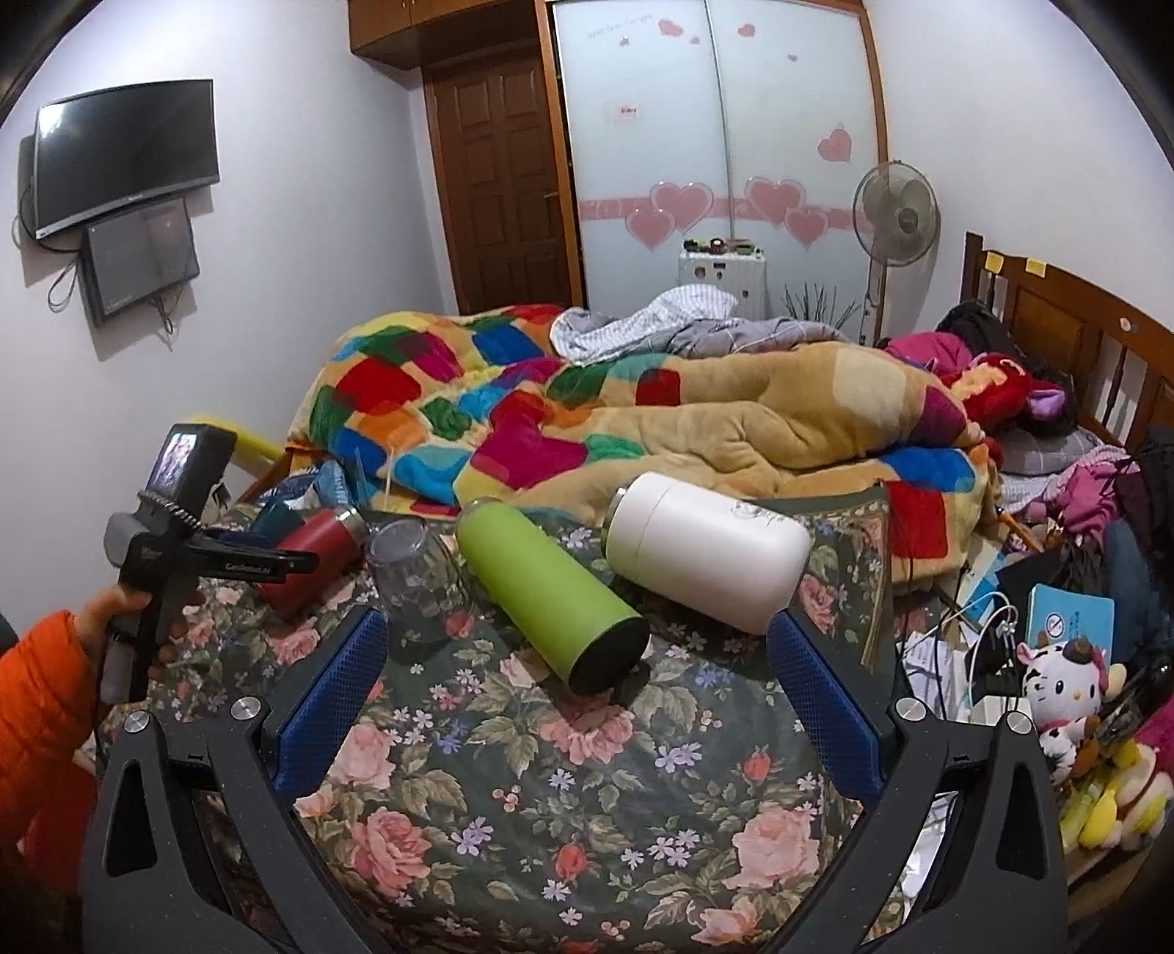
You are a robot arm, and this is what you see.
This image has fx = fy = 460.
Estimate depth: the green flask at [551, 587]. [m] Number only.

0.294

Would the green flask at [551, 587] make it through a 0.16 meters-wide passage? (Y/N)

Y.

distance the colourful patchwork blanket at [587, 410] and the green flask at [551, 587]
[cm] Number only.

52.7

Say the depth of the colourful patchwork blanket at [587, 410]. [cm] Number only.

78.1

